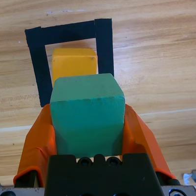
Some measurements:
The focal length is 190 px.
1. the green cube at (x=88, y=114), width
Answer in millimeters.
approximately 42 mm
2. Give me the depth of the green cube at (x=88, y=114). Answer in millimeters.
approximately 109 mm
